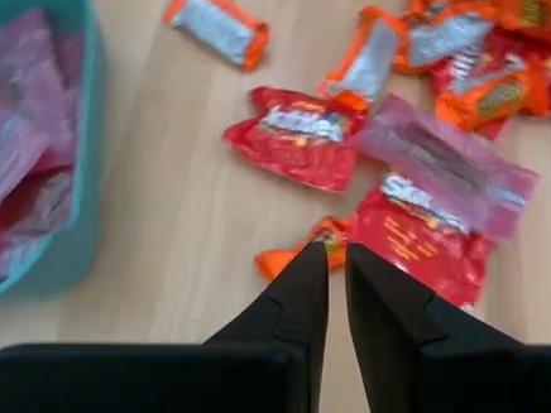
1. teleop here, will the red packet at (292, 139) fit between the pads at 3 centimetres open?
No
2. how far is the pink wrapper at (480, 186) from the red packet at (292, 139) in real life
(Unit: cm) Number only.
12.0
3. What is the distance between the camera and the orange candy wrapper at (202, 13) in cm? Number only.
27.1
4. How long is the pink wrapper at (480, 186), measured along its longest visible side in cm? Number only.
10.9
